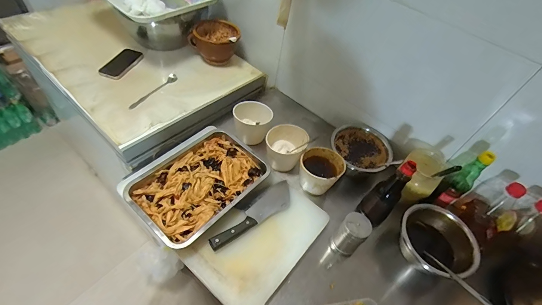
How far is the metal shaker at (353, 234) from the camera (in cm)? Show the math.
Edges: (365, 215), (338, 253)
Actual size ~ 10.8 cm
Size in pixels = sqrt((365 - 338)**2 + (253 - 215)**2) = 47 px
Focal length ~ 280 px
Depth = focal length * actual size / size in pixels = 280 * 10.8 / 47 = 64.3 cm
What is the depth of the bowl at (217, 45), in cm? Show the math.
Edges: (187, 37), (240, 37)
Actual size ~ 19.0 cm
Size in pixels = 240 - 187 = 53 px
Depth = focal length * actual size / size in pixels = 280 * 19.0 / 53 = 100.4 cm
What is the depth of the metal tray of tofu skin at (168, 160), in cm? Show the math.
Edges: (142, 224), (246, 144)
Actual size ~ 32.5 cm
Size in pixels = sqrt((246 - 142)**2 + (224 - 144)**2) = 131 px
Depth = focal length * actual size / size in pixels = 280 * 32.5 / 131 = 69.5 cm
